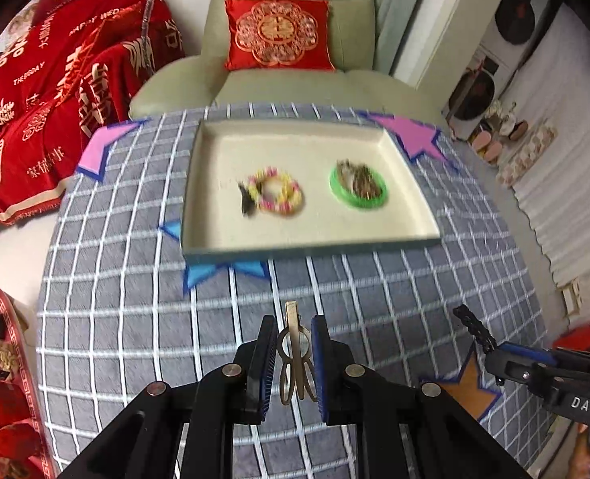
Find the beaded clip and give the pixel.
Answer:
[472, 327]

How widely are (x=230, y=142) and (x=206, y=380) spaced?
0.323m

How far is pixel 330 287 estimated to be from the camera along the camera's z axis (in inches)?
9.48

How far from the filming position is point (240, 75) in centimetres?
70.6

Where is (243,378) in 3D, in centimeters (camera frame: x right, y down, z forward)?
(-1.8, 4.7, 7.4)

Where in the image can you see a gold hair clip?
(295,358)

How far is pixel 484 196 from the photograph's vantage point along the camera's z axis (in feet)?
1.296

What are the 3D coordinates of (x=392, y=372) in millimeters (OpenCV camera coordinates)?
(97, 129, 204)

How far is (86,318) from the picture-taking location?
0.582ft

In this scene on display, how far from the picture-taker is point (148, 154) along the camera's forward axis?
0.301 meters

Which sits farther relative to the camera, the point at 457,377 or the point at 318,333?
the point at 457,377

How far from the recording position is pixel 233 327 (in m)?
0.206

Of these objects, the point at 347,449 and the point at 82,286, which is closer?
the point at 347,449

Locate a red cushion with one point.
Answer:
(277, 35)

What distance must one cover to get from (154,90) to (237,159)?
47.8cm

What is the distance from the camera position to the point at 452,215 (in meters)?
0.333

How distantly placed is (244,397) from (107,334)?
0.201 meters

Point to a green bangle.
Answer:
(352,199)

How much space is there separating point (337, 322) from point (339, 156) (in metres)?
0.237

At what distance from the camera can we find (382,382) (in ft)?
0.224

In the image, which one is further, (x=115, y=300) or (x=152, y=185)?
(x=152, y=185)

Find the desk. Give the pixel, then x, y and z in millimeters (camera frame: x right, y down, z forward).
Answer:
[131, 306], at (-160, 61, 196)
